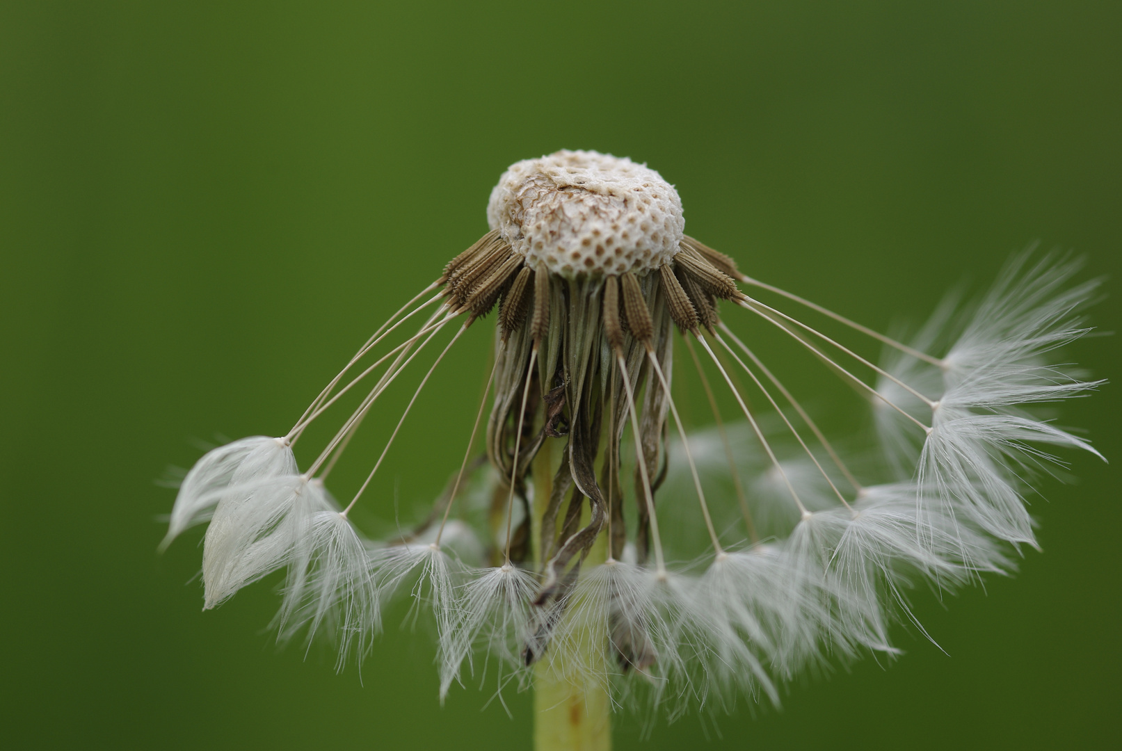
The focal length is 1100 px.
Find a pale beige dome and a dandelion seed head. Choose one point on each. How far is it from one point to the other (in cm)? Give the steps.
Pale beige dome: at (586, 214), depth ≈ 5.4 cm
Dandelion seed head: at (644, 488), depth ≈ 5.8 cm
Gap in the image plane ≈ 1.4 cm
Depth gap = 5.8 - 5.4 = 0.4 cm
Straight-line distance = √(gap in the image plane² + depth gap²) = √(1.4² + 0.4²) = 1.5 cm
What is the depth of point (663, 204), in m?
0.054
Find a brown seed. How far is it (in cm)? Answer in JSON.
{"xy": [636, 309], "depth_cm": 5.4}
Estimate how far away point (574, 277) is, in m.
0.054
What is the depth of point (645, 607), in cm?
5.7
